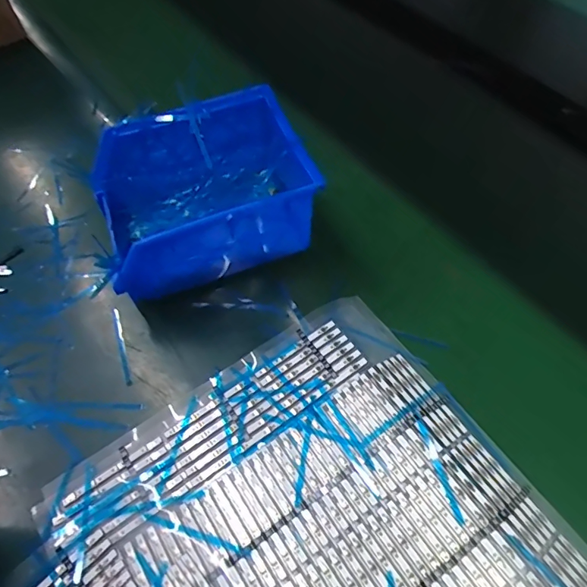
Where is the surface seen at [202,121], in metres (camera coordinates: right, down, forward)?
(-0.064, -0.121, 0.333)

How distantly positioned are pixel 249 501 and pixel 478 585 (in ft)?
0.392

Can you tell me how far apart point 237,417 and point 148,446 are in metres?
0.054

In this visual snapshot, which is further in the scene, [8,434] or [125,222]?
[125,222]

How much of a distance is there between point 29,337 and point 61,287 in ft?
0.135

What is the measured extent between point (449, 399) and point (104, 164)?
0.284 meters

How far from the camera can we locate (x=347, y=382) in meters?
0.287

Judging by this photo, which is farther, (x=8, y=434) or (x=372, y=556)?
(x=8, y=434)

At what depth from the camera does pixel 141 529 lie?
0.252 meters

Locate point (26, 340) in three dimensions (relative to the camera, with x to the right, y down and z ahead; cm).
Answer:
(-18.1, 3.2, 32.2)

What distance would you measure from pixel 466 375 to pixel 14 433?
0.425 m

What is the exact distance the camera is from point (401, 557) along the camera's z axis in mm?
238

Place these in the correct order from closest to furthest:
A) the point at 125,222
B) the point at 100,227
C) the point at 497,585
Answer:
the point at 497,585
the point at 125,222
the point at 100,227

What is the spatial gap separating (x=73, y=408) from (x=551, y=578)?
0.905ft

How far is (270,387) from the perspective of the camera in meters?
0.290

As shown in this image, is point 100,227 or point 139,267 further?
point 100,227

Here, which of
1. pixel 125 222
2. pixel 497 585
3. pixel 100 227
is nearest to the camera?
pixel 497 585

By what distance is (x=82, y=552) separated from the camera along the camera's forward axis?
24.8cm

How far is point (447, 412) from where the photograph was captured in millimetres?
281

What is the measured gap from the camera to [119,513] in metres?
0.257

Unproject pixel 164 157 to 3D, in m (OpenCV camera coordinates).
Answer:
(-0.094, -0.099, 0.346)

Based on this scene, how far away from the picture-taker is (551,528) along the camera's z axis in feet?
0.812

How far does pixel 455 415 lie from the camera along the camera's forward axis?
0.282 metres
